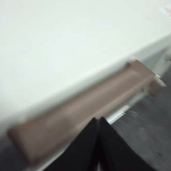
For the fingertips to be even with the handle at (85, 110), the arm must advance 4.7cm.
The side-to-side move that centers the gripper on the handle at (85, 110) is 1.1cm to the left.
